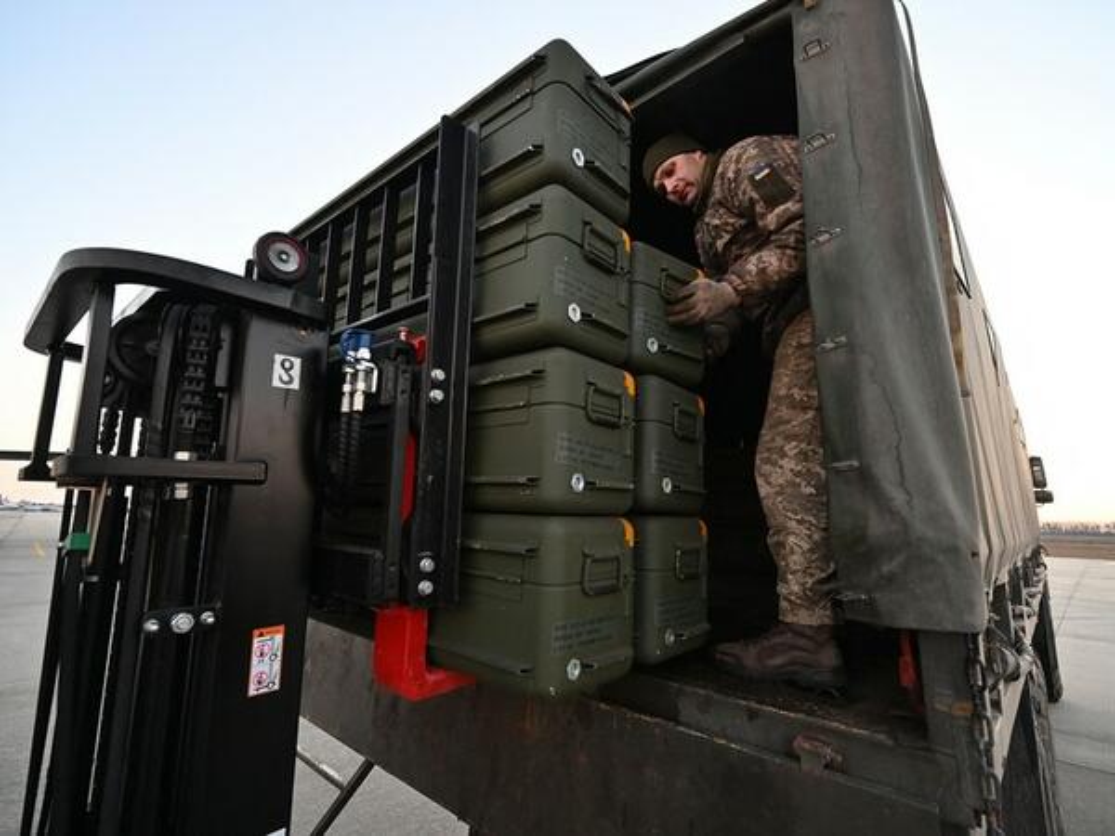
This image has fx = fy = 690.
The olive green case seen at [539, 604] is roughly 0.43 meters across.
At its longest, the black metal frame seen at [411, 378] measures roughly 1.14 meters.
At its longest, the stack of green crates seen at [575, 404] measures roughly 1.56 meters.
